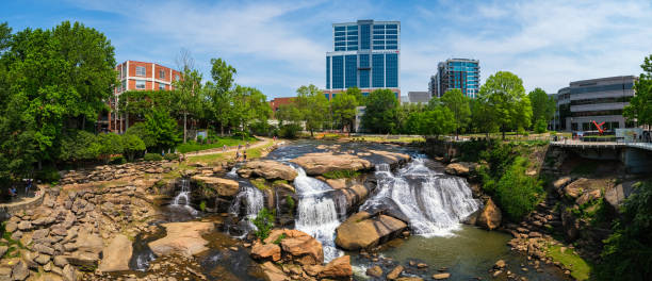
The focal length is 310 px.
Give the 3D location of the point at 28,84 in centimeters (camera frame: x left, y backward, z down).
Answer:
(2584, -2703, -485)

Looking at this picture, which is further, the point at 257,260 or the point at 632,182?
the point at 632,182

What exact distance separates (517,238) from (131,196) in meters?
33.3

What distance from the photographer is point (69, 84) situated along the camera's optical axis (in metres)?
29.5

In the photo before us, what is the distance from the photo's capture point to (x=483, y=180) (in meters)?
33.0

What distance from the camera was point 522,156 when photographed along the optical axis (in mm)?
35344

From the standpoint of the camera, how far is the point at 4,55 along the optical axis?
31344 millimetres

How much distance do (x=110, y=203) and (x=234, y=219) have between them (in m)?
11.1

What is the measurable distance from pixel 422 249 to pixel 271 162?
17538 millimetres

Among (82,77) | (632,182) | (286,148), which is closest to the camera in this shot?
(632,182)

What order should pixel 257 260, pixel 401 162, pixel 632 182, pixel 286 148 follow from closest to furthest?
pixel 257 260, pixel 632 182, pixel 401 162, pixel 286 148

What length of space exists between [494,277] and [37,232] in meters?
28.0

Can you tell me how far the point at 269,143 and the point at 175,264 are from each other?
43.1m

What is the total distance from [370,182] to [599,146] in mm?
21169

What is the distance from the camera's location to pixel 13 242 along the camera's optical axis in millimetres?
17719

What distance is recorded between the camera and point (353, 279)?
1823 centimetres

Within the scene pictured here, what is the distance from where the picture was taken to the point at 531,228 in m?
25.9

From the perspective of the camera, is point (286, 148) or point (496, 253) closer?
point (496, 253)

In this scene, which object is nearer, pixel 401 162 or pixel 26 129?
pixel 26 129

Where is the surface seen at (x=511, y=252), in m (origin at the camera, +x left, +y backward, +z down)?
(-13.15, -22.03, 7.95)

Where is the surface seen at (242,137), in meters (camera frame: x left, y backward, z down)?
(17.20, -64.06, -0.55)

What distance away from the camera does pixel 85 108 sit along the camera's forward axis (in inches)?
1249

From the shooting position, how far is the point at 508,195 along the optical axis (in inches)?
1120
